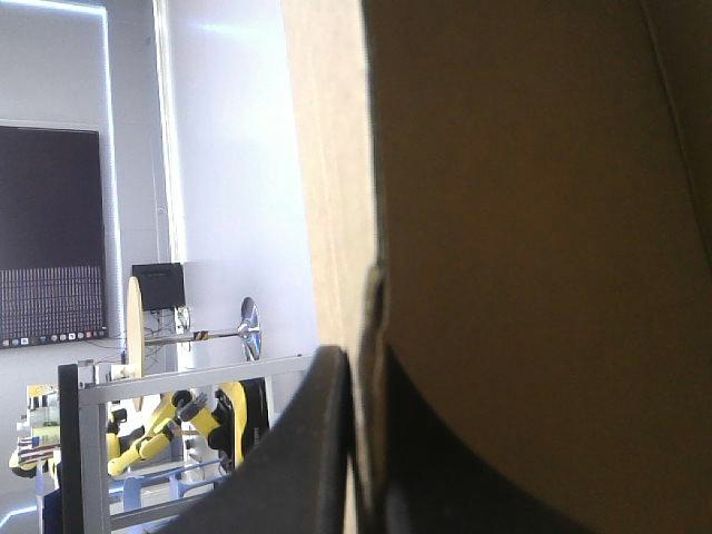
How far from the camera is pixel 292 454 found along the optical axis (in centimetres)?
7.6

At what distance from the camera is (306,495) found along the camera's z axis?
6.5 cm

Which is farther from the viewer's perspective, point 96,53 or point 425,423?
point 96,53

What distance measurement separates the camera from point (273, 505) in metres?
0.063

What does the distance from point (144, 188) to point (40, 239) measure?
31.56 inches

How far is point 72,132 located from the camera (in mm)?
4103

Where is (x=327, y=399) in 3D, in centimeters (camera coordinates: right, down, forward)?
(-0.4, 2.6, 9.0)

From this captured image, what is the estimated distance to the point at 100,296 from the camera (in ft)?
13.374

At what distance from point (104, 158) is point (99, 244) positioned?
654 mm

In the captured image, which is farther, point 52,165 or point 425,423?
point 52,165

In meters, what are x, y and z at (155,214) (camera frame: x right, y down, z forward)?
(-1.543, -0.200, 4.338)

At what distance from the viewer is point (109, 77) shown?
4262mm

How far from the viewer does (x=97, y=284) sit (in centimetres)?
407.3

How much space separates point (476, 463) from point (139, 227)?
177.68 inches

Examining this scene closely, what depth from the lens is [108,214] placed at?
4.171 metres

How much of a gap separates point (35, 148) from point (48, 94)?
42.4 cm
